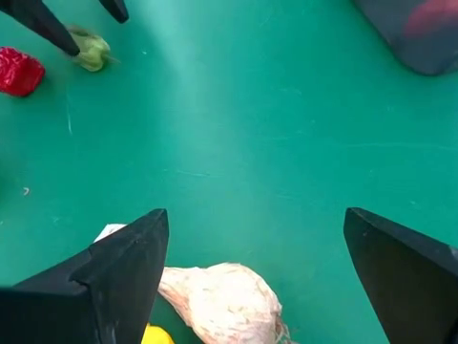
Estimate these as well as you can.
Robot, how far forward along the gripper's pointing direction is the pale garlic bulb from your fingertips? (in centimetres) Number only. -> 1.2
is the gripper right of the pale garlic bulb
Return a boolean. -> true
